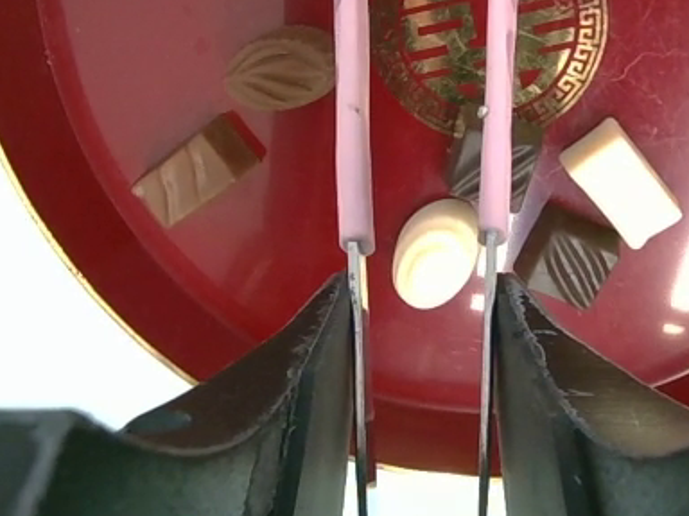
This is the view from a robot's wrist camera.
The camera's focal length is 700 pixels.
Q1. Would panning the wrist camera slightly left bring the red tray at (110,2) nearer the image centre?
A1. yes

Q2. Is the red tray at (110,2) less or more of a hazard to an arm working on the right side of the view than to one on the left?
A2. less

